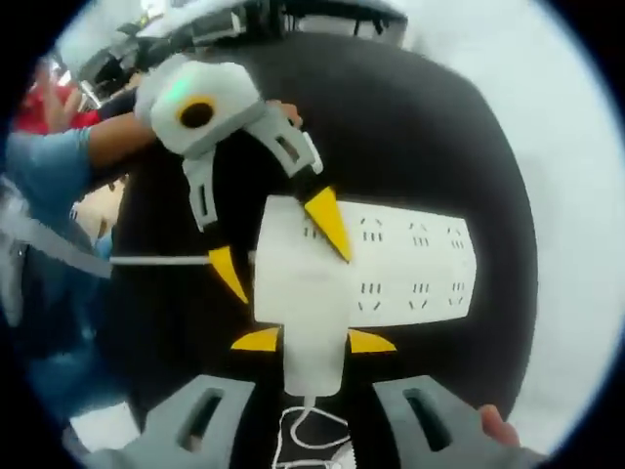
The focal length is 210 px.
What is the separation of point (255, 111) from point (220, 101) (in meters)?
0.03

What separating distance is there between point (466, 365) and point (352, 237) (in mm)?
231

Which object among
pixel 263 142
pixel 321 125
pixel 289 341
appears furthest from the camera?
pixel 321 125

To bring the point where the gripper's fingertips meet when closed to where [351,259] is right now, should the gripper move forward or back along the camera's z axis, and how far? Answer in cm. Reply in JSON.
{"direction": "forward", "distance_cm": 2.2}

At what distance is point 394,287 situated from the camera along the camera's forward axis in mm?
149

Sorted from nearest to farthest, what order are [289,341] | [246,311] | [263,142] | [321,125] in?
[289,341], [263,142], [246,311], [321,125]

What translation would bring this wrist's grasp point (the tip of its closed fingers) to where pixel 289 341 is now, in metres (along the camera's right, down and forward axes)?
(-0.024, -0.001, -0.031)

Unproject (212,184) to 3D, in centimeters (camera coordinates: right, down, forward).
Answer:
(-8.0, -4.1, 14.6)

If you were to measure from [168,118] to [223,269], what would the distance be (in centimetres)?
11.6

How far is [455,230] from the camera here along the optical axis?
0.544 ft

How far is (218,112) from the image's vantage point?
4.03 inches

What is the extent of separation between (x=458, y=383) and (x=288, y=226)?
28.1cm

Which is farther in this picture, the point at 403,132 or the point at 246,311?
the point at 403,132

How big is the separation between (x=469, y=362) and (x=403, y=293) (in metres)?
0.17

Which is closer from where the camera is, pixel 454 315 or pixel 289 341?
pixel 289 341

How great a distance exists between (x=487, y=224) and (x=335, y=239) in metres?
0.24

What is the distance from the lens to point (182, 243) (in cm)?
17.3

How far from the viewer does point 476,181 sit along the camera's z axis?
22.4cm

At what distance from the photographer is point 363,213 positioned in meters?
0.16

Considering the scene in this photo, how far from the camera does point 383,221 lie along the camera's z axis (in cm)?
16.2

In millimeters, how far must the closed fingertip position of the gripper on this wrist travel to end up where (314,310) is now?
33

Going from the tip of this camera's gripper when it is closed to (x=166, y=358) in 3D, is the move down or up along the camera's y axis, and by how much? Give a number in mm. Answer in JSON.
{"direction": "down", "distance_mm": 75}

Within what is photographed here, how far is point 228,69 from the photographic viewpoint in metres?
0.09

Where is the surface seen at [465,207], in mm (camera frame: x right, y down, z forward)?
(195, -36, 212)

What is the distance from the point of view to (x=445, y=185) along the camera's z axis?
0.709 feet

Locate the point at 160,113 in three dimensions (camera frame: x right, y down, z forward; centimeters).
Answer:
(-9.4, -7.5, 8.4)

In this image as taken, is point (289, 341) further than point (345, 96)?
No
